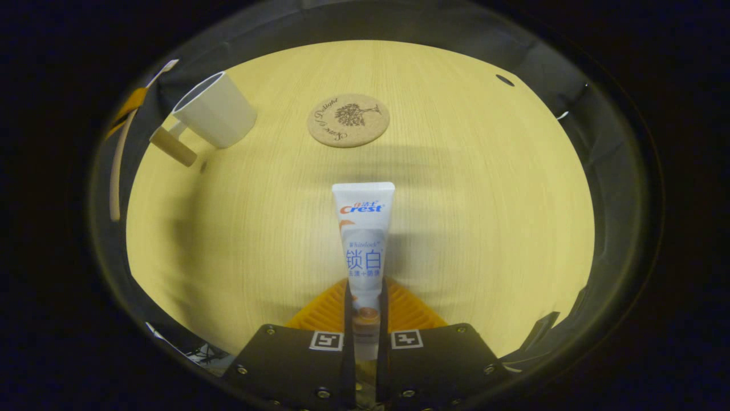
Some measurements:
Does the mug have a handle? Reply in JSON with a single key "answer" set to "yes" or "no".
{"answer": "yes"}
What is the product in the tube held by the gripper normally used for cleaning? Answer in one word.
Teeth
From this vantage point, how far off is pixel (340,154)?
Its depth is about 15.9 cm.
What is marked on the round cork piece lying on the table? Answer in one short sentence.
It has a dark tree-like design with lettering curving along its edge.
